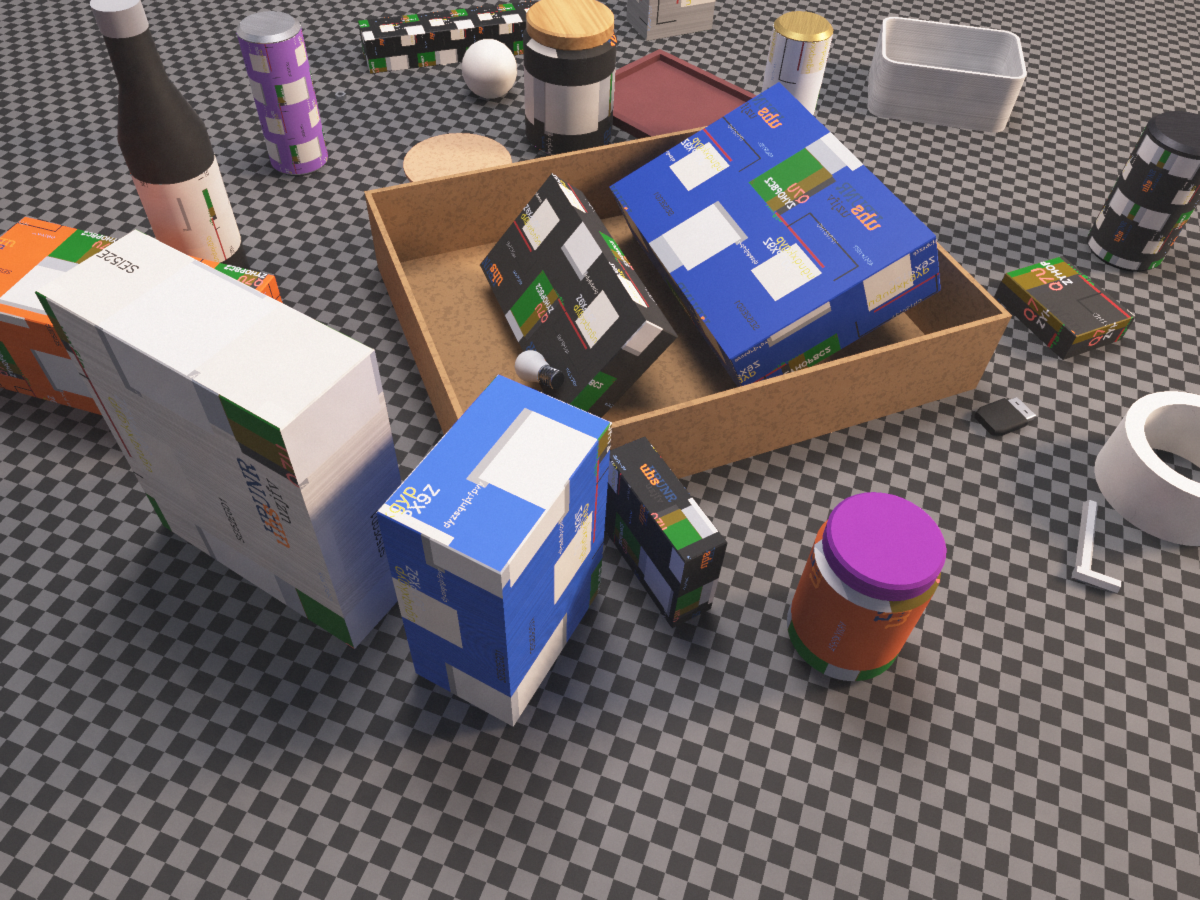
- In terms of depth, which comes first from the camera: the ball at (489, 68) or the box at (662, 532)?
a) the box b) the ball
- a
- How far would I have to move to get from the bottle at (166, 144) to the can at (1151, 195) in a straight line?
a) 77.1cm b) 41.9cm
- a
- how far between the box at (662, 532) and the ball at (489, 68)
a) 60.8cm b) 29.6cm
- a
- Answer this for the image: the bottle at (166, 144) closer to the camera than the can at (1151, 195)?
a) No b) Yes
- b
